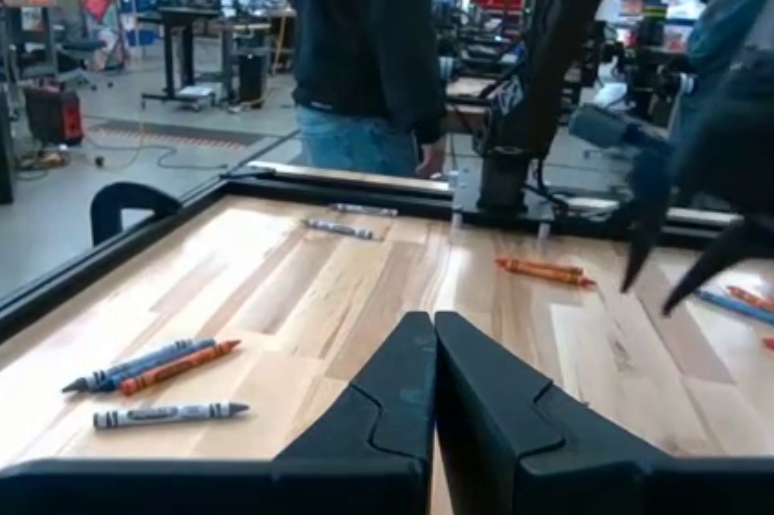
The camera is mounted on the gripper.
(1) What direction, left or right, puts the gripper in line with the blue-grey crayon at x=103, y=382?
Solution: Left.
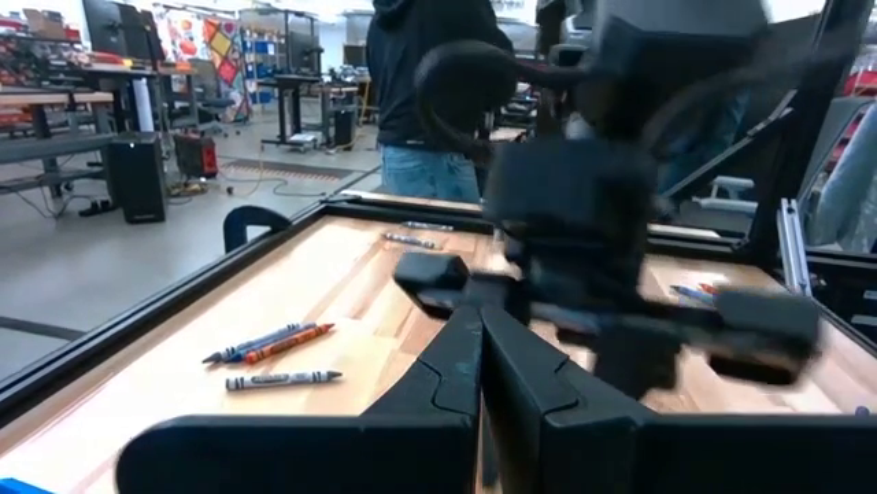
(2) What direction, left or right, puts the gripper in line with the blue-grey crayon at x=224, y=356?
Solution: Left.
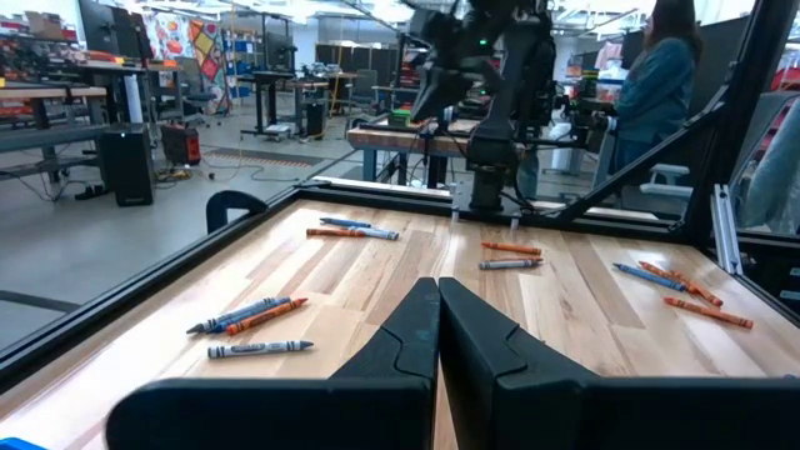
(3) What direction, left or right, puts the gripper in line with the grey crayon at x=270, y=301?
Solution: Left.
